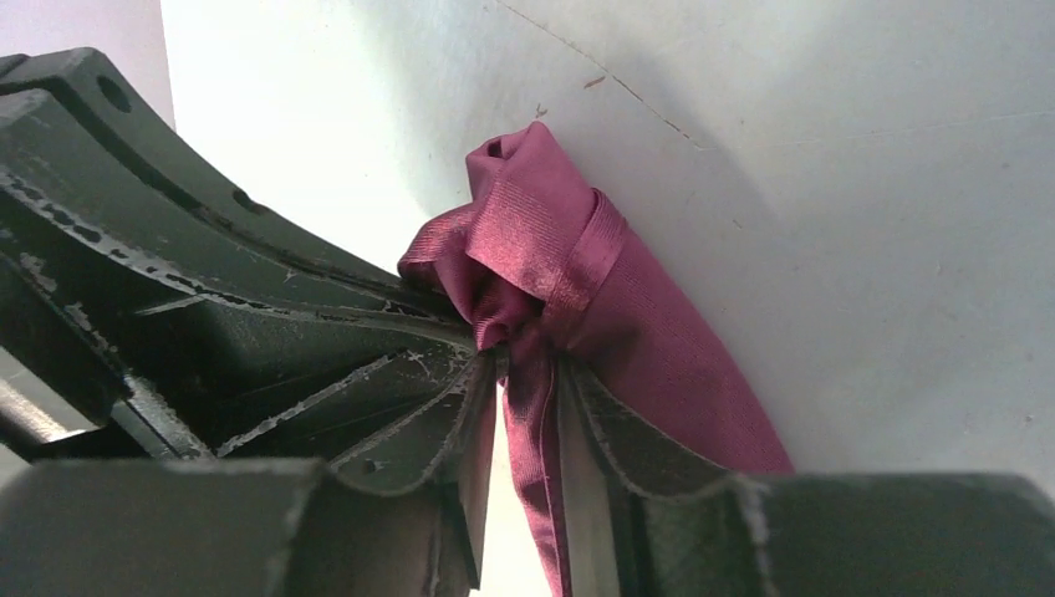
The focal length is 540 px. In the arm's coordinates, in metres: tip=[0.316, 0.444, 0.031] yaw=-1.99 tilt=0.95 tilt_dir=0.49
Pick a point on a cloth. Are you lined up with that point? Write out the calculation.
Cloth: at (548, 273)
Where the gripper would land if lowered vertically: (562, 344)
Error right in the image ≈ 0.019 m, after correcting for the viewing angle (in raw pixels, the point is left of the landing spot)
Error up in the image ≈ 0.033 m
Image right, in the arm's axes = (cos(yaw), sin(yaw)) = (cos(-1.99), sin(-1.99)) = (-0.407, -0.913)
Image up, in the arm's axes = (-sin(yaw), cos(yaw)) = (0.913, -0.407)
Move = error right × image right + error up × image up = 0.019 × (-0.407, -0.913) + 0.033 × (0.913, -0.407) = (0.022, -0.031) m
New position = tip + move = (0.316, 0.444) + (0.022, -0.031) = (0.338, 0.413) m
Distance to move = √(0.022² + (-0.031)²) = 0.038 m
Lined up (within 0.02 m)? 0.038 ≥ 0.02, so no
